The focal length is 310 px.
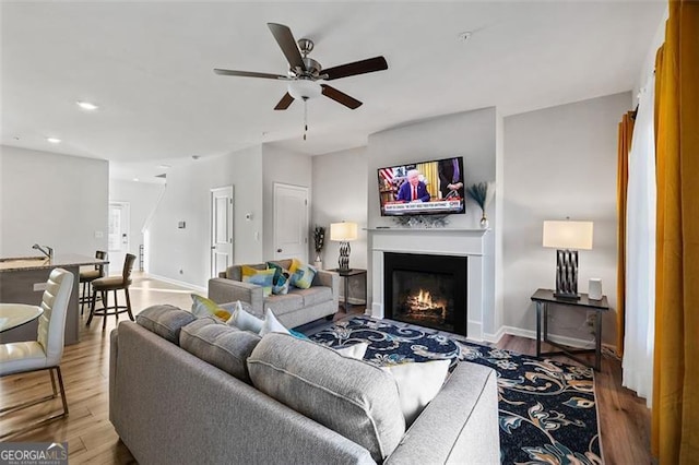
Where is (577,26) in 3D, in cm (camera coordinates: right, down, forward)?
(158, -143, 216)

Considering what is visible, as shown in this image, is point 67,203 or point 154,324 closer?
point 154,324

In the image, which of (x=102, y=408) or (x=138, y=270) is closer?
(x=102, y=408)

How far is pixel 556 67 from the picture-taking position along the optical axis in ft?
8.87

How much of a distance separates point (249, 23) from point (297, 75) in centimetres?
45

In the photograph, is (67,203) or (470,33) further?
(67,203)

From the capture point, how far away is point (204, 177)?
253 inches

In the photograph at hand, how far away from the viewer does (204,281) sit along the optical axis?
6.36 meters

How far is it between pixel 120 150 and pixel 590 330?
741 centimetres

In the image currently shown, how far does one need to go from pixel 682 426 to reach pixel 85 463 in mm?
3039

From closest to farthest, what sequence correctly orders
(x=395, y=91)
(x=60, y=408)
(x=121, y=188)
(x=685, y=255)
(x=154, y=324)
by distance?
(x=685, y=255) → (x=154, y=324) → (x=60, y=408) → (x=395, y=91) → (x=121, y=188)

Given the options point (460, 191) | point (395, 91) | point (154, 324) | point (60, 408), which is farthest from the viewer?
point (460, 191)

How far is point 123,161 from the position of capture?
6309 mm

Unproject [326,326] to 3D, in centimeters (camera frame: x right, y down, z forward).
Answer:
(-31, 125, 411)

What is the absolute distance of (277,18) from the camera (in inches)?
80.6

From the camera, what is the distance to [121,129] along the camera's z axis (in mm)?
4359

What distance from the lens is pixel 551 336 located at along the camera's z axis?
359 centimetres

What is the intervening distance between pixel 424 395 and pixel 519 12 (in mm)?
2354

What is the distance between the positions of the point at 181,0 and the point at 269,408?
90.5 inches

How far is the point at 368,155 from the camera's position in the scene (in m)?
4.70

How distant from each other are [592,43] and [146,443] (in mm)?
3858

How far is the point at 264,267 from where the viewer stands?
4.07 metres

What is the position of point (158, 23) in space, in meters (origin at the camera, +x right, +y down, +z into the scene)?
(-1.30, -1.42, 2.11)
